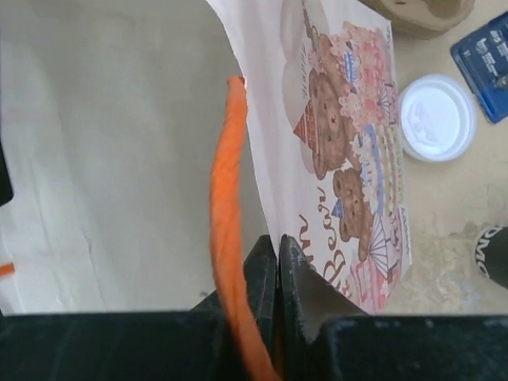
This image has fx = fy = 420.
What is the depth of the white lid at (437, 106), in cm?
45.4
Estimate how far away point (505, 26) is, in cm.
47.1
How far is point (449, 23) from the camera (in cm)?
38.8
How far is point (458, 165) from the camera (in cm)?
47.3
